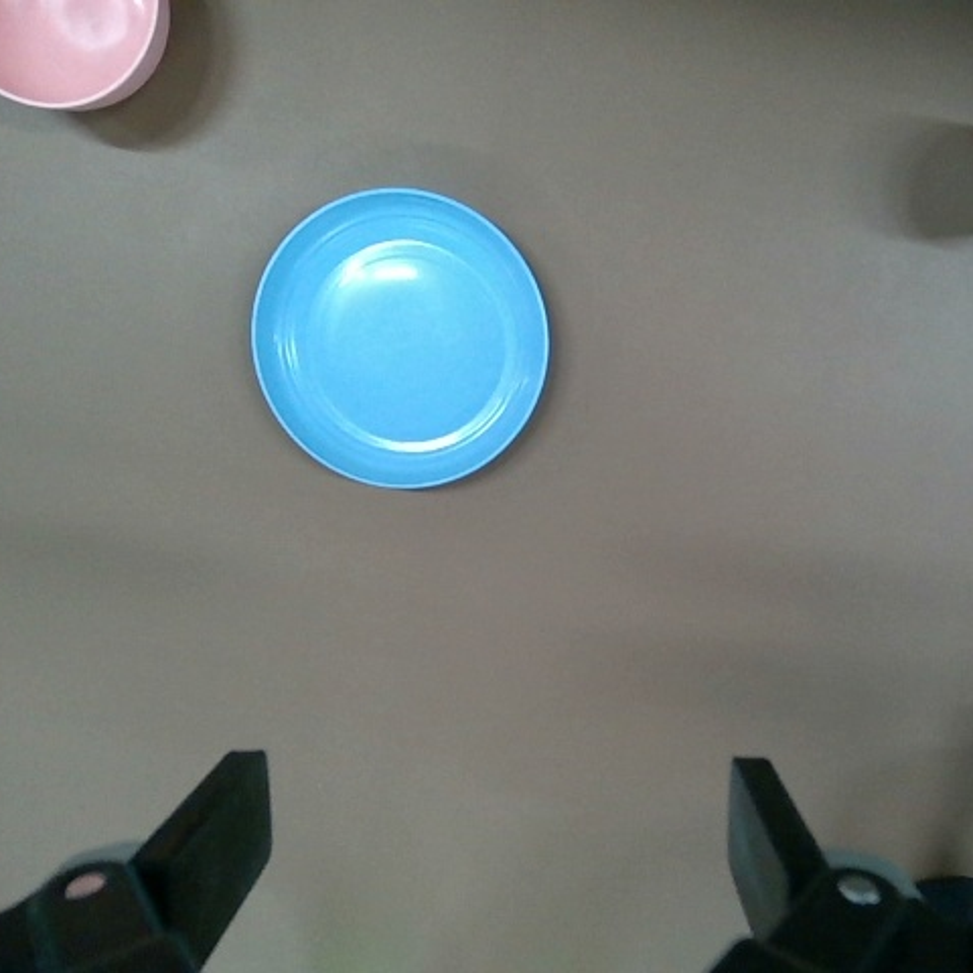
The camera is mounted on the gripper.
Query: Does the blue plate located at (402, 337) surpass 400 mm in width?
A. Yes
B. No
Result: B.
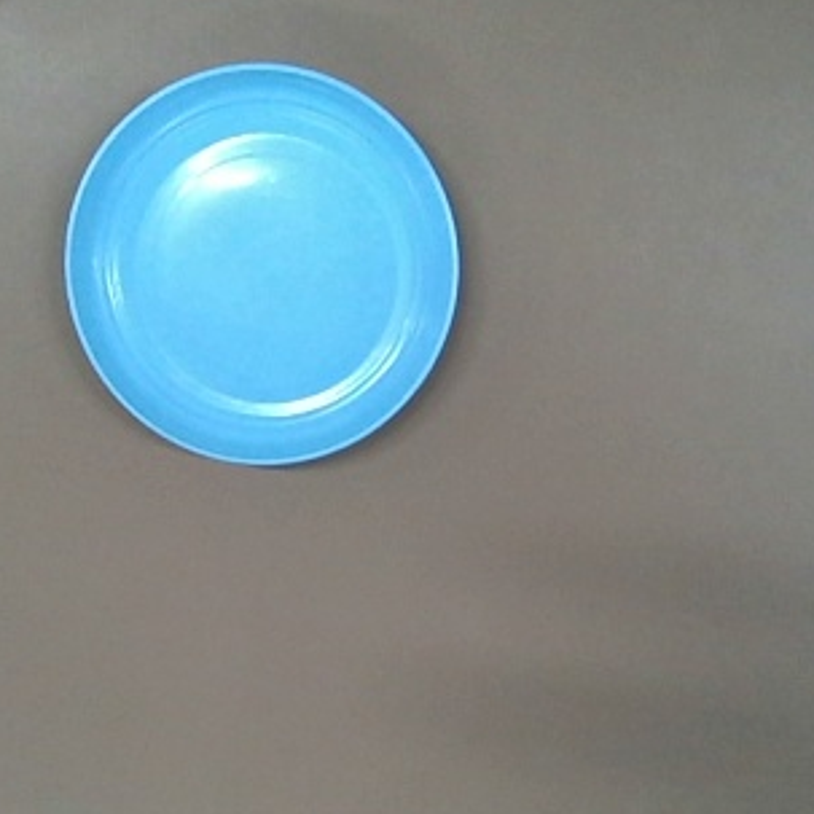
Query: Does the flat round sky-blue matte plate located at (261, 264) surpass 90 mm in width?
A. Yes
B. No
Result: A.
